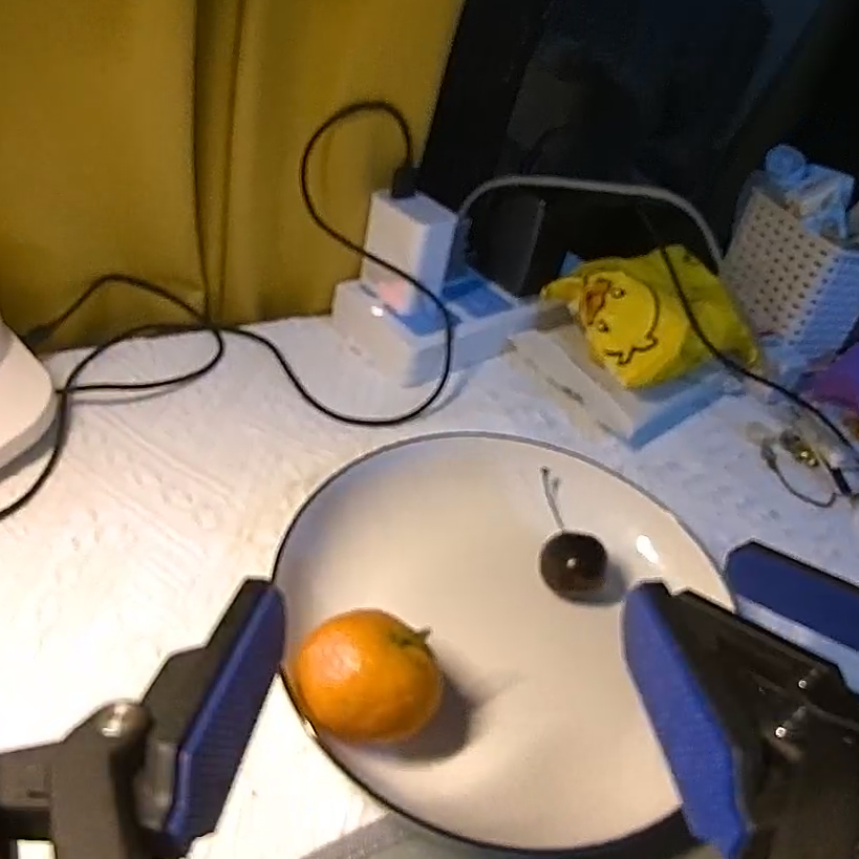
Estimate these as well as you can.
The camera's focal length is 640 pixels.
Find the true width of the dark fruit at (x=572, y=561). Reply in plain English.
Roughly 1.1 inches.
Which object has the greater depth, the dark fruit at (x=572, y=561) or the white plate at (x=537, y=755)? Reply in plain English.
The dark fruit sits farther back.
